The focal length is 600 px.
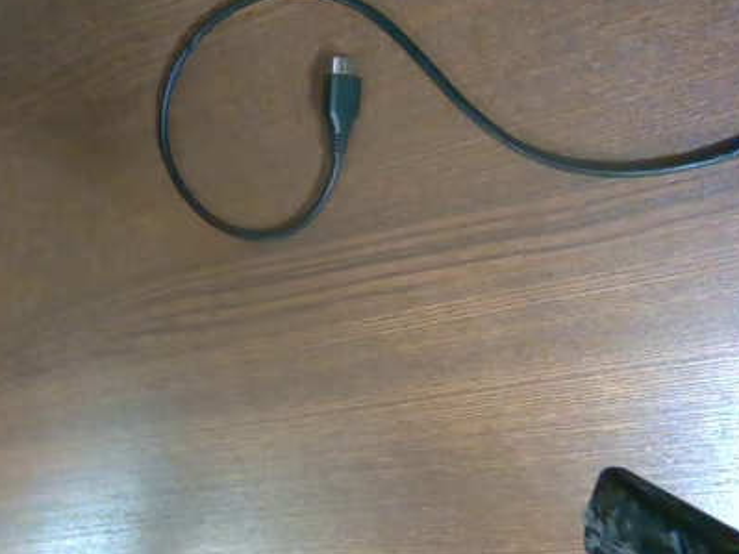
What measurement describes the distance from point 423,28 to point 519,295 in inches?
6.14

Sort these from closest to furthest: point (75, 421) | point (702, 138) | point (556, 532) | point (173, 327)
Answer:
point (702, 138), point (556, 532), point (173, 327), point (75, 421)

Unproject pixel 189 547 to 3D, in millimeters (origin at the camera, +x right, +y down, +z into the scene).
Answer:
(-131, 197, 418)

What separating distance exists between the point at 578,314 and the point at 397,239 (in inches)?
4.20

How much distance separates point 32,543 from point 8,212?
26.8cm

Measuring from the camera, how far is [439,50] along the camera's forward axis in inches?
13.27

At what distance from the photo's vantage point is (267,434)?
15.45 inches

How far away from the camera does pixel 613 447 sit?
1.163 ft

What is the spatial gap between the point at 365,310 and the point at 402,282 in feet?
0.093

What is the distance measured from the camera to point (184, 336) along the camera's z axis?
15.44 inches

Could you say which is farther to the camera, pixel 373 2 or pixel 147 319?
pixel 147 319

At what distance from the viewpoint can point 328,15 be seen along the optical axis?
1.129 ft

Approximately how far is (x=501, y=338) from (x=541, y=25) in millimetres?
168

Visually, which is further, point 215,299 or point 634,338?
point 215,299

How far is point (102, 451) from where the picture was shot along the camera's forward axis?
0.420m

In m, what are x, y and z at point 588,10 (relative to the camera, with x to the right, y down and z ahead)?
(0.108, -0.134, 0.322)

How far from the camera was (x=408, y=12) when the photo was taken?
0.337 m

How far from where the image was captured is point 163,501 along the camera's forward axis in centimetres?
41.6

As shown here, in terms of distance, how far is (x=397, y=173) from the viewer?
1.152ft

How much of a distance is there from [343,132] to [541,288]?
141 millimetres

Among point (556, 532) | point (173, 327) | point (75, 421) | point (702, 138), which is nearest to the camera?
point (702, 138)

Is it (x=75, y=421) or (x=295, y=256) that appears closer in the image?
(x=295, y=256)

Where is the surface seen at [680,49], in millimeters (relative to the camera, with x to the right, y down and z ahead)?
(150, -111, 318)
